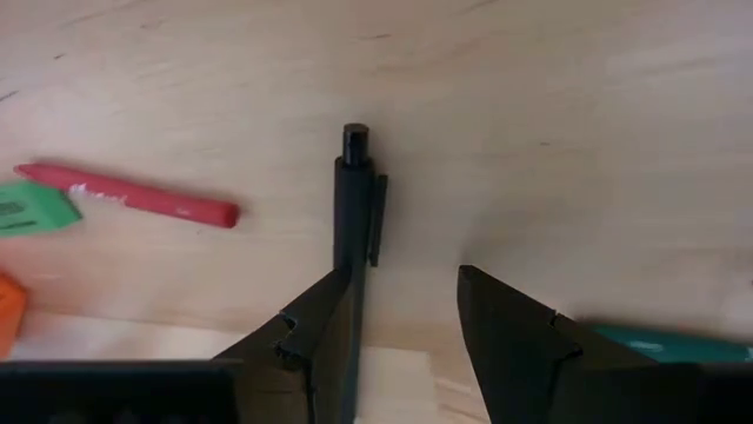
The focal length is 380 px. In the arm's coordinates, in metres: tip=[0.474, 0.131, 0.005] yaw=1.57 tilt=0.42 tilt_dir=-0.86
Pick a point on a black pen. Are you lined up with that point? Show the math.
Black pen: pixel (351, 224)
Spot straight below the gripper: (415, 264)
Error right in the image ≈ -0.017 m
Error up in the image ≈ 0.016 m
Image right, in the arm's axes = (cos(yaw), sin(yaw)) = (cos(1.57), sin(1.57)) = (0.001, 1.000)
Image up, in the arm's axes = (-sin(yaw), cos(yaw)) = (-1.000, 0.001)
Move = error right × image right + error up × image up = -0.017 × (0.001, 1.000) + 0.016 × (-1.000, 0.001) = (-0.016, -0.017) m
New position = tip + move = (0.474, 0.131) + (-0.016, -0.017) = (0.458, 0.114) m
Length of the move = √((-0.016)² + (-0.017)²) = 0.023 m
Lined up (within 0.02 m)? 0.023 ≥ 0.02, so no
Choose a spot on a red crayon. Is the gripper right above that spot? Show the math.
Red crayon: pixel (131, 196)
Spot straight below the gripper: (415, 264)
Error right in the image ≈ -0.096 m
Error up in the image ≈ 0.010 m
Image right, in the arm's axes = (cos(yaw), sin(yaw)) = (cos(1.57), sin(1.57)) = (0.001, 1.000)
Image up, in the arm's axes = (-sin(yaw), cos(yaw)) = (-1.000, 0.001)
Move = error right × image right + error up × image up = -0.096 × (0.001, 1.000) + 0.010 × (-1.000, 0.001) = (-0.010, -0.096) m
New position = tip + move = (0.474, 0.131) + (-0.010, -0.096) = (0.464, 0.035) m
Length of the move = √((-0.010)² + (-0.096)²) = 0.097 m
Lined up (within 0.02 m)? 0.097 ≥ 0.02, so no
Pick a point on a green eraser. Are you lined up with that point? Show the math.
Green eraser: pixel (30, 210)
Spot straight below the gripper: (415, 264)
Error right in the image ≈ -0.151 m
Error up in the image ≈ -0.007 m, ignoring height (the point only appears above the landing spot because of the viewpoint)
Image right, in the arm's axes = (cos(yaw), sin(yaw)) = (cos(1.57), sin(1.57)) = (0.001, 1.000)
Image up, in the arm's axes = (-sin(yaw), cos(yaw)) = (-1.000, 0.001)
Move = error right × image right + error up × image up = -0.151 × (0.001, 1.000) + (-0.007) × (-1.000, 0.001) = (0.007, -0.151) m
New position = tip + move = (0.474, 0.131) + (0.007, -0.151) = (0.481, -0.020) m
Length of the move = √(0.007² + (-0.151)²) = 0.151 m
Lined up (within 0.02 m)? 0.151 ≥ 0.02, so no
